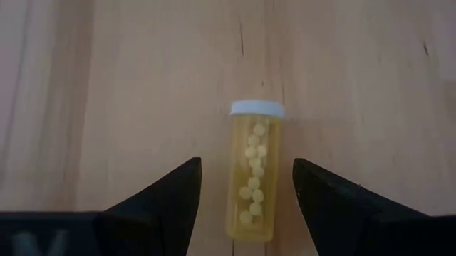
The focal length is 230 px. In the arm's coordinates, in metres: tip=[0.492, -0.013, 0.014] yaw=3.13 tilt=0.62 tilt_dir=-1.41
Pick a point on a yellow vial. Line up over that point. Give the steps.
Yellow vial: pixel (254, 178)
Spot straight below the gripper: (251, 171)
Error right in the picture ≈ 0.001 m
Error up in the picture ≈ -0.003 m
Picture right, in the arm's axes = (cos(yaw), sin(yaw)) = (cos(3.13), sin(3.13)) = (-1.000, 0.012)
Picture up, in the arm's axes = (-sin(yaw), cos(yaw)) = (-0.012, -1.000)
Move = error right * picture right + error up * picture up = 0.001 * (-1.000, 0.012) + (-0.003) * (-0.012, -1.000) = (-0.001, 0.003) m
New position = tip + move = (0.492, -0.013) + (-0.001, 0.003) = (0.491, -0.010) m
Length of the move = sqrt((-0.001)^2 + 0.003^2) = 0.003 m
Lined up before the move (within 0.02 m)? 0.003 < 0.02, so yes
